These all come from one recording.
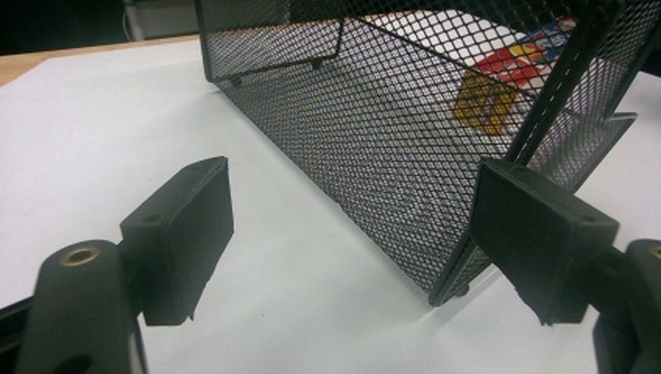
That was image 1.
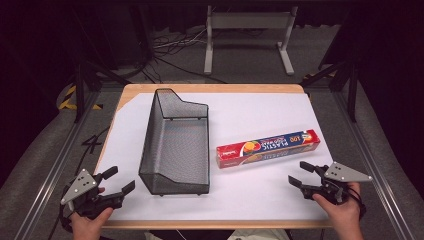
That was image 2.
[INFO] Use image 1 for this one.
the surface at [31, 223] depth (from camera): 0.20 m.
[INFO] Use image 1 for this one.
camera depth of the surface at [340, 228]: 0.23 m.
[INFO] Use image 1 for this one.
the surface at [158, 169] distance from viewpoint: 0.25 m.
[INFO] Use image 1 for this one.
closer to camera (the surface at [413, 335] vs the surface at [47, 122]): The surface at [413, 335].
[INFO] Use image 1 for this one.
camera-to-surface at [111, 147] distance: 0.27 m.
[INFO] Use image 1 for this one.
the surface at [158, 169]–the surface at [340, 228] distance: 0.14 m.
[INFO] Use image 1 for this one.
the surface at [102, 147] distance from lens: 0.27 m.
